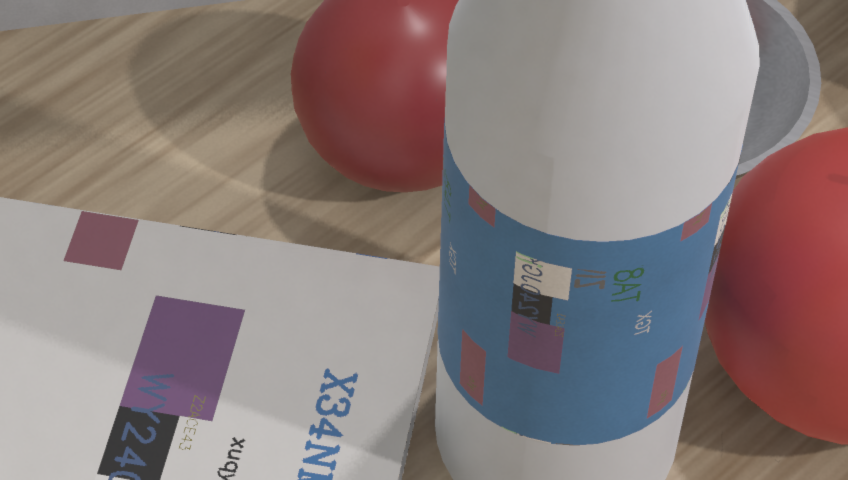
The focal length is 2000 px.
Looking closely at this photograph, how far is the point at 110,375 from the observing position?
491 mm

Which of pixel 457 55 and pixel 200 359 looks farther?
pixel 200 359

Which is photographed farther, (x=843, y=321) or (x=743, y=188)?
(x=743, y=188)

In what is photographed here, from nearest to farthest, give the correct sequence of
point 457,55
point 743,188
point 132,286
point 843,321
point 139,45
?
point 457,55
point 843,321
point 743,188
point 132,286
point 139,45

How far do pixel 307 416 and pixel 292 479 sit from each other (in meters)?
0.02

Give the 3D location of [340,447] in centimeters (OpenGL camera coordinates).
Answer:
(-2.0, -5.0, -47.9)

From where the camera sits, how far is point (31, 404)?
0.48m

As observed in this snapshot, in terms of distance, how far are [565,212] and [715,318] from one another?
10.2 centimetres

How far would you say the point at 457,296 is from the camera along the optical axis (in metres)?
0.43

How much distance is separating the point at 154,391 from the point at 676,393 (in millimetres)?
129

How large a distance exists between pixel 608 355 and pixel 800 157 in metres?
0.08

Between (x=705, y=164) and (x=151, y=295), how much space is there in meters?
0.18

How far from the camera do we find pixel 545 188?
0.38 m

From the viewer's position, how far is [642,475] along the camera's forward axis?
1.532ft

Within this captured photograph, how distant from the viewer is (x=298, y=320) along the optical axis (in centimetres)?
50.1

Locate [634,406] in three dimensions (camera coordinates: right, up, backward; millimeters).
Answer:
(46, -36, -437)

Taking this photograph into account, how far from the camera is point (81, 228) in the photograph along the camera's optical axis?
518 millimetres

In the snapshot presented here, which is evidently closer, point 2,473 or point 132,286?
point 2,473

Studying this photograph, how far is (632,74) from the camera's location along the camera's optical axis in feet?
1.17

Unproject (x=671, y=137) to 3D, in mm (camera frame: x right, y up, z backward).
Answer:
(45, 19, -365)

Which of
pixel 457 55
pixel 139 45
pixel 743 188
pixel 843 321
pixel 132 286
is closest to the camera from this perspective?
pixel 457 55

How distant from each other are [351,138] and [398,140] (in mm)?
12

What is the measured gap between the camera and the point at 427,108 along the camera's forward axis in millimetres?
496
